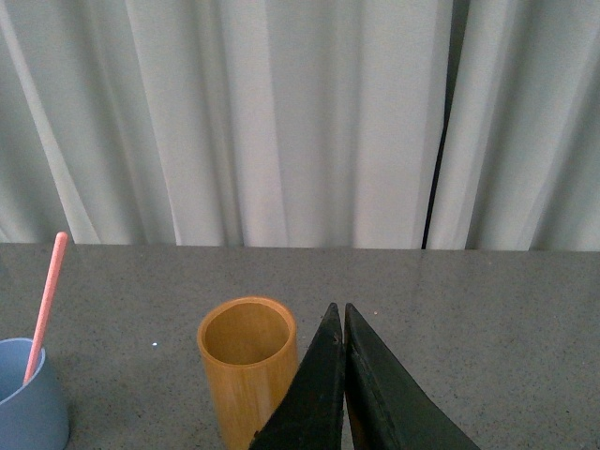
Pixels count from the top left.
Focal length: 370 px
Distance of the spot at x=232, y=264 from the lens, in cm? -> 61.9
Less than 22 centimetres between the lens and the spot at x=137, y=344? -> no
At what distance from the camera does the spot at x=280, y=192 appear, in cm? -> 60.4
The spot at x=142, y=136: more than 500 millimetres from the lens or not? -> yes
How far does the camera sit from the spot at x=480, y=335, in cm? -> 47.1
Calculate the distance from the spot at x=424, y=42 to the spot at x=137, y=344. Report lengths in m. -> 0.529
